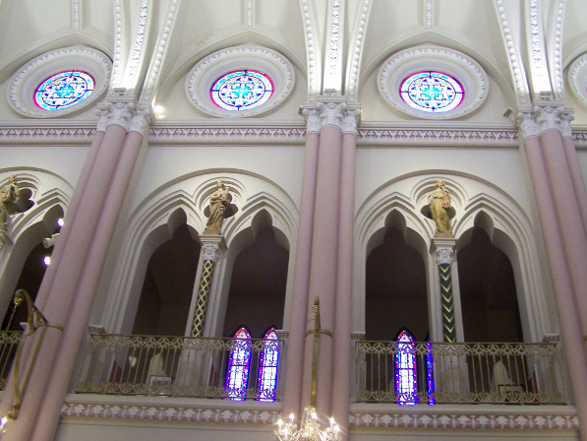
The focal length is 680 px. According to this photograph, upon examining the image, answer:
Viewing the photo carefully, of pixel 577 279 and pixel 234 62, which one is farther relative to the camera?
pixel 234 62

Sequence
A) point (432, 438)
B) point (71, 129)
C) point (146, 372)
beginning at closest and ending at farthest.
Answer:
point (432, 438), point (146, 372), point (71, 129)

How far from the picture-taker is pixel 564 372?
9.66 meters

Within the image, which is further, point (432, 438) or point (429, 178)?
point (429, 178)

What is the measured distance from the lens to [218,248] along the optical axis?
12082 millimetres

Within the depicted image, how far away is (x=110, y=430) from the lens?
382 inches

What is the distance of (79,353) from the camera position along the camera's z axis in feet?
34.0

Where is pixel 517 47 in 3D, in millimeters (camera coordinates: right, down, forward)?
(4592, -3537, 13604)

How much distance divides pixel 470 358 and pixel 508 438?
2.43 metres

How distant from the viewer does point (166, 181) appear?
12.9 metres

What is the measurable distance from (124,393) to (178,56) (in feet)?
26.2

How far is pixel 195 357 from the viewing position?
34.5 ft

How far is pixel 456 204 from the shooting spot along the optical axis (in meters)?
12.4

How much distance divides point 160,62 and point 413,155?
18.6 feet

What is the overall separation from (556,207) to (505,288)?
19.6 feet

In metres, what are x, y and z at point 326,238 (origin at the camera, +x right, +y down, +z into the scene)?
(0.54, 0.29, 10.85)

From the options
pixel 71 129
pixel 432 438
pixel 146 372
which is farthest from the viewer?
pixel 71 129

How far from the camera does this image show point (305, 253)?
1088 cm

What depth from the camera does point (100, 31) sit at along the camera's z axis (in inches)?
616

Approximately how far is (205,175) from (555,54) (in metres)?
7.48

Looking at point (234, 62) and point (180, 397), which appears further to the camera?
point (234, 62)

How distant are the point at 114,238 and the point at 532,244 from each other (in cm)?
718

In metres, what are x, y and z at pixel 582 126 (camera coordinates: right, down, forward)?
(5.56, -1.80, 12.74)
